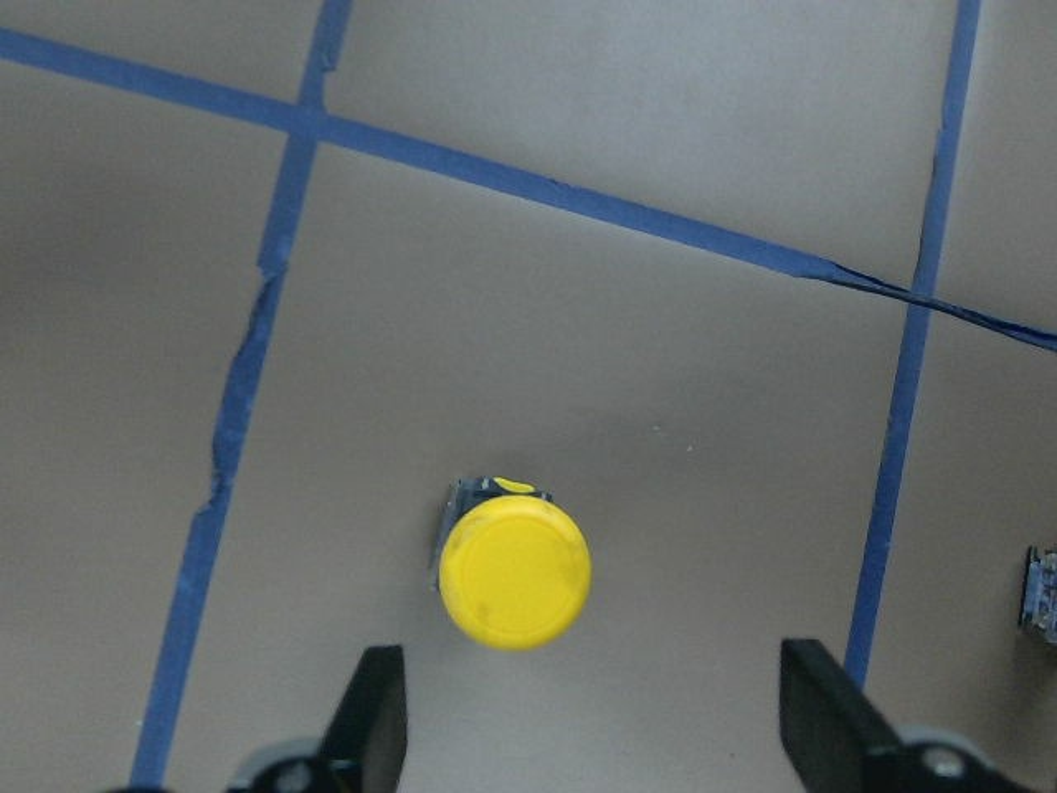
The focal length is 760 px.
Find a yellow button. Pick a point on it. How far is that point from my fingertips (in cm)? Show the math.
Where the fingertips would meet: at (589, 678), depth: about 16.0 cm
Yellow button: at (516, 560), depth: about 18.9 cm
Forward = object depth - fingertip depth = 18.9 - 16.0 = 2.9 cm
Right of the fingertips: about -1.6 cm
Down from the fingertips: about -1.8 cm
Total distance = sqrt(forward^2 + right^2 + down^2) = sqrt(2.9^2 + (-1.6)^2 + (-1.8)^2) = 3.8 cm
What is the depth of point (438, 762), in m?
0.259
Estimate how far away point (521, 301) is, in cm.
27.1
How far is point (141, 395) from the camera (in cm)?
24.6
